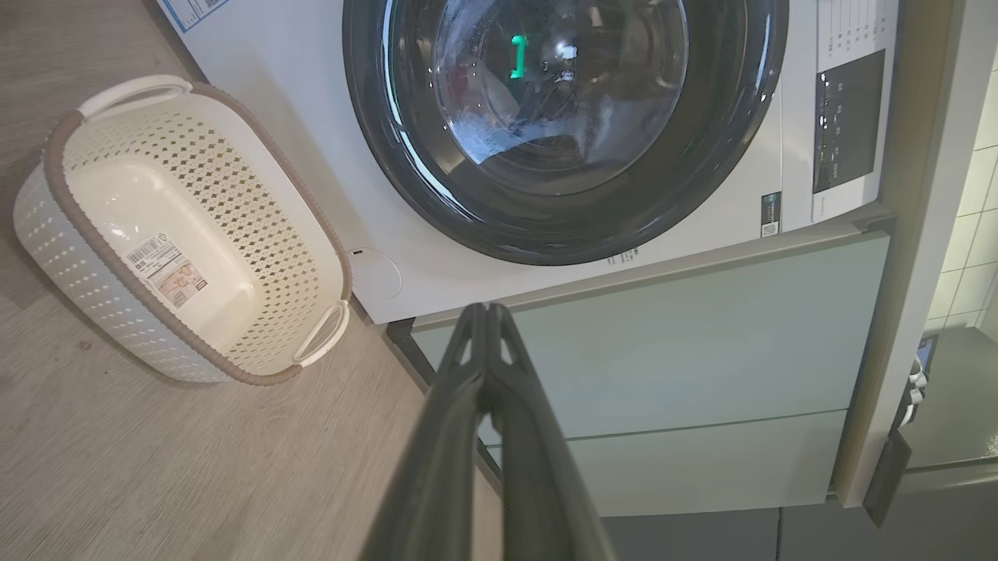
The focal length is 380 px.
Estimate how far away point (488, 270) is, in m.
0.630
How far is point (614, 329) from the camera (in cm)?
66.8
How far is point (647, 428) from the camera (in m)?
0.832
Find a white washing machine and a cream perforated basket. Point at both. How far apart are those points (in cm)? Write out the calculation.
White washing machine: at (539, 145), depth ≈ 51.0 cm
Cream perforated basket: at (175, 231), depth ≈ 46.6 cm
Offset across the image ≈ 47.2 cm
Depth offset = 51.0 - 46.6 = 4.4 cm
Total distance = sqrt(offset across the image^2 + depth offset^2) = sqrt(47.2^2 + 4.4^2) = 47.4 cm
